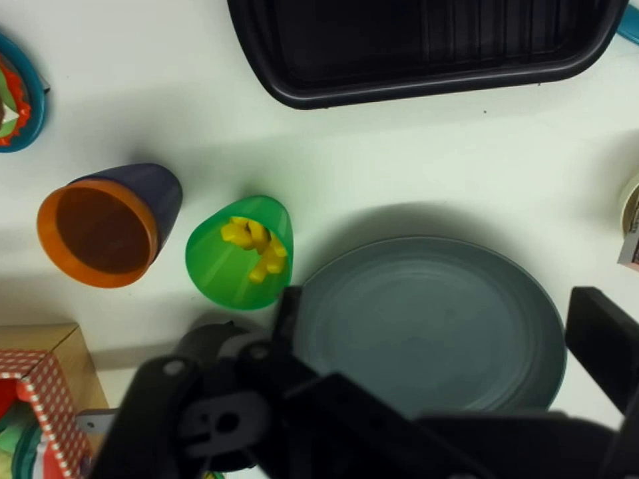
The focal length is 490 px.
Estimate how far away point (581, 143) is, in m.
0.372
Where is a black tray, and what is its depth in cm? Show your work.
Position in the image: (444, 66)
Edge pixels: (245, 54), (601, 54)
Span in the image = 601 − 245 = 356 px
Real span ≈ 23.8 cm
Distance from the camera = focal length × real span ÷ span in the image = 490 × 23.8 ÷ 356 = 32.8 cm
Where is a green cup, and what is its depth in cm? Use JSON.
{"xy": [211, 259], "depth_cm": 37.6}
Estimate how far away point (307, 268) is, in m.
0.436
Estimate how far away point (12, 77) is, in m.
0.363
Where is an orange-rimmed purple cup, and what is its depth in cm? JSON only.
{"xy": [98, 233], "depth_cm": 37.5}
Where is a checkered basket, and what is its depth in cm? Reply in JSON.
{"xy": [54, 399], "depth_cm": 41.6}
